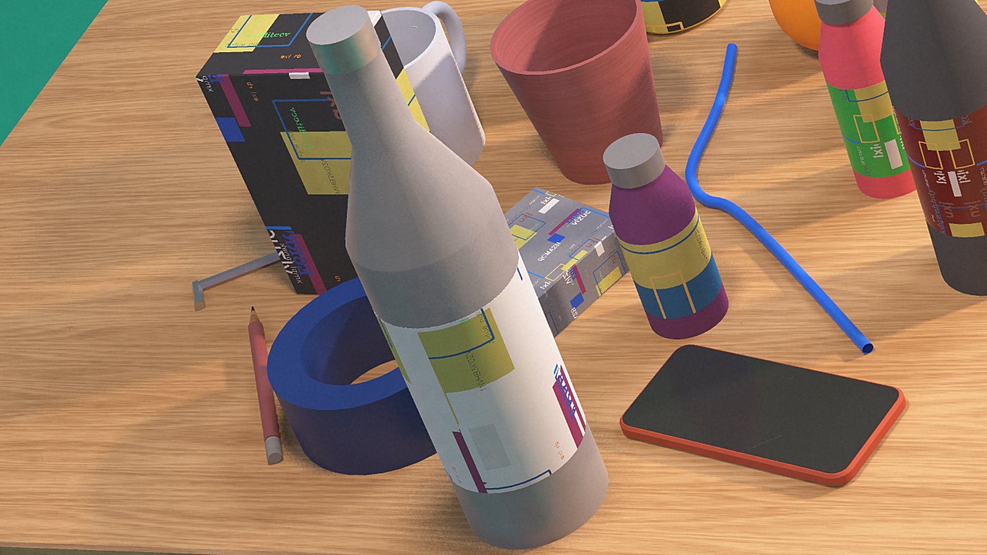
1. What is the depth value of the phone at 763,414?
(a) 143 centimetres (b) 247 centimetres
a
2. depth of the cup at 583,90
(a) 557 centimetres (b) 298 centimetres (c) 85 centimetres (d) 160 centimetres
d
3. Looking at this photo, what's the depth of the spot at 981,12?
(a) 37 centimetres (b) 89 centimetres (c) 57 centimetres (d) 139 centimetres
d
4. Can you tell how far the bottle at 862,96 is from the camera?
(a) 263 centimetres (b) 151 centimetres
b
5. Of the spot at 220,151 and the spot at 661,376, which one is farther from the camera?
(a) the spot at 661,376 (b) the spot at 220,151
b
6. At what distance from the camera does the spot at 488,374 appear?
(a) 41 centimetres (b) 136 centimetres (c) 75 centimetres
b
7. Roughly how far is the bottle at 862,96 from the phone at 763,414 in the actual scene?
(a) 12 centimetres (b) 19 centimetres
b
